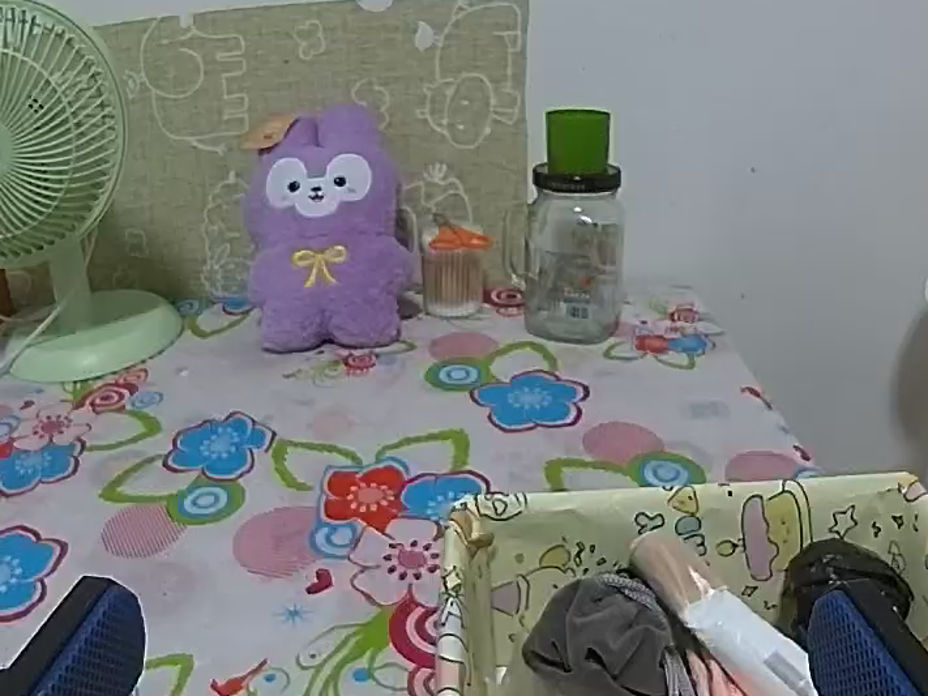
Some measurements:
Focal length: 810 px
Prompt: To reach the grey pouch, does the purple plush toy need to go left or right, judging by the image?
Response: right

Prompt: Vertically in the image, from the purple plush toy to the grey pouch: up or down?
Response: down

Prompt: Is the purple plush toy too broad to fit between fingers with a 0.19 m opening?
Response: no

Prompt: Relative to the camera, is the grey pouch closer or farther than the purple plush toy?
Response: closer

